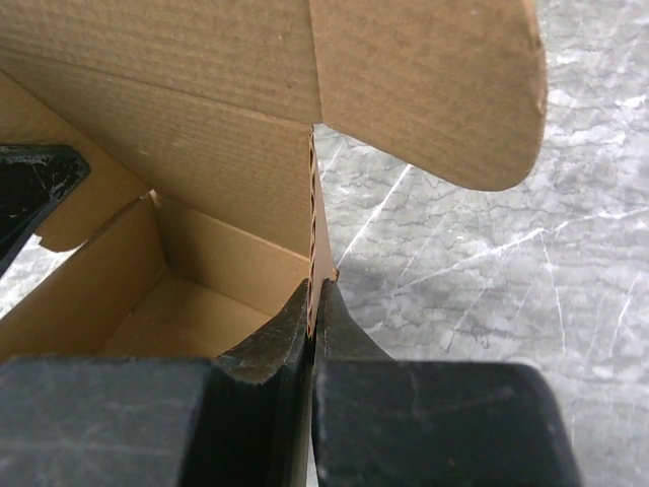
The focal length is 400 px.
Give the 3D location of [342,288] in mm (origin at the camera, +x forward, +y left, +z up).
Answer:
(231, -6, -27)

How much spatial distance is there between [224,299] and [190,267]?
27mm

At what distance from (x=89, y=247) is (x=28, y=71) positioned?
0.083 metres

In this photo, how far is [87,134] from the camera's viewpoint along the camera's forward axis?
14.8cm

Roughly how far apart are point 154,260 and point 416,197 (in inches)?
6.16

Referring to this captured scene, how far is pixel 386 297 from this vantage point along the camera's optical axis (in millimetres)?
228

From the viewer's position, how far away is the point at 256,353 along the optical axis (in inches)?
3.19

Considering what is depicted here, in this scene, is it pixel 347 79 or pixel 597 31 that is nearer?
pixel 347 79

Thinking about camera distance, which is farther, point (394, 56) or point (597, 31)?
point (597, 31)

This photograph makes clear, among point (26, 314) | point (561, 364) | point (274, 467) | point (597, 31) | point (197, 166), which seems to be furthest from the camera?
point (597, 31)

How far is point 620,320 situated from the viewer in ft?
0.700

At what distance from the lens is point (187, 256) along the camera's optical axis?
0.732 feet

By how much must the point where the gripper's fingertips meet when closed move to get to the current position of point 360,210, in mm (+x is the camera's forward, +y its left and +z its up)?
(91, -22, 37)

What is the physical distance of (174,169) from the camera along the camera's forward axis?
150mm

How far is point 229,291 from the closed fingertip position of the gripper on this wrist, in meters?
0.097

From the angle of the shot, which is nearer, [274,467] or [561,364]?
[274,467]

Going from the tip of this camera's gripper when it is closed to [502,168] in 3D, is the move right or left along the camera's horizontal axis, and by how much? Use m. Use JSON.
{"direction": "right", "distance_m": 0.036}

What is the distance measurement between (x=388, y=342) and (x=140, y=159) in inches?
6.06

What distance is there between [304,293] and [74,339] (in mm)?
141

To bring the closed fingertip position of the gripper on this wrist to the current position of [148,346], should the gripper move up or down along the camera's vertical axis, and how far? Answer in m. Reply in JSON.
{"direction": "down", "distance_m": 0.042}

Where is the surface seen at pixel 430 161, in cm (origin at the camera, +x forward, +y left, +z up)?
(7.9, -2.0, 1.6)

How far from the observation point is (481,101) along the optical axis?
64 millimetres

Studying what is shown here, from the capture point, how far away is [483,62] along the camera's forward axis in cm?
5.8

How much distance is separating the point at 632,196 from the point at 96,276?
0.291 meters

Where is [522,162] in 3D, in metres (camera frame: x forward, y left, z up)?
(0.070, -0.033, 0.014)

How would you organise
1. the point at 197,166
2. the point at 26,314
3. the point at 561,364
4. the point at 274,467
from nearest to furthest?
the point at 274,467, the point at 197,166, the point at 26,314, the point at 561,364

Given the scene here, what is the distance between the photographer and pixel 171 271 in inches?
9.49
